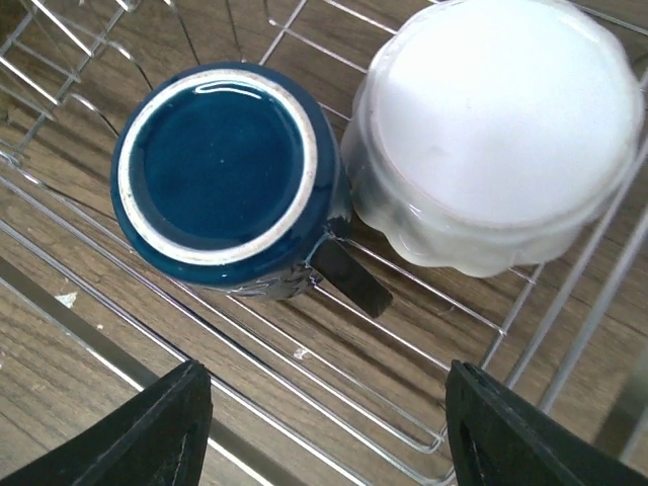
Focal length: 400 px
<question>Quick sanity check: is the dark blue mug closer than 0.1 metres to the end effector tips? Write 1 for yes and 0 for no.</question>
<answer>1</answer>
